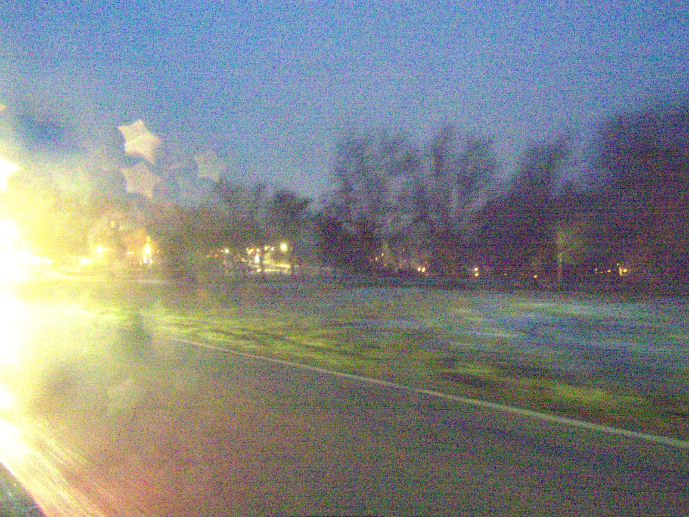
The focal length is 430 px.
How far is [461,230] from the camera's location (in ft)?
86.6

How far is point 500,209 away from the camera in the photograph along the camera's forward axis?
26.4 metres

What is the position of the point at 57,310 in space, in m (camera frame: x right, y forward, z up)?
(-10.28, 15.20, -1.81)

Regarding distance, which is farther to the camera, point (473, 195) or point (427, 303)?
point (473, 195)

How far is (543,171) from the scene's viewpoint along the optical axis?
83.2 feet

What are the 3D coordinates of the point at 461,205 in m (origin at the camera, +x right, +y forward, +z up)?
(7.30, 26.86, 3.21)

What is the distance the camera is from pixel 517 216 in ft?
91.7

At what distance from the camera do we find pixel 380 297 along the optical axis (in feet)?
48.5

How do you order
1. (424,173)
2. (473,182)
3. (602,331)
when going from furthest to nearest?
1. (424,173)
2. (473,182)
3. (602,331)

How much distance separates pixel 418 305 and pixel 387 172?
1630cm

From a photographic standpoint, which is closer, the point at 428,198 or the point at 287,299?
the point at 287,299

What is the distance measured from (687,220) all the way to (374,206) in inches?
628

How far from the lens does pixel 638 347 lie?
21.1ft

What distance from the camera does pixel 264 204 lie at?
1488 inches

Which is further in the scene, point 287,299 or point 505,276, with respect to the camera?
point 505,276

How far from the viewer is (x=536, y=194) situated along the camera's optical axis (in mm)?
24723

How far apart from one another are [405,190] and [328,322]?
19102mm

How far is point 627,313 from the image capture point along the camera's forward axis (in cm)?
1059

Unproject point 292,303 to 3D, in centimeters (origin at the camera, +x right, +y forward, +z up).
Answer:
(-174, 1436, -146)

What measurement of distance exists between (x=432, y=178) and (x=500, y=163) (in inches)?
166

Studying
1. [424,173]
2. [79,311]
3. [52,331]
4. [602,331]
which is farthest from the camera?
[424,173]

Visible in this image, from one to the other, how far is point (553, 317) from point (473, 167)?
18.4 metres

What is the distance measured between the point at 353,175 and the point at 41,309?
63.0 ft
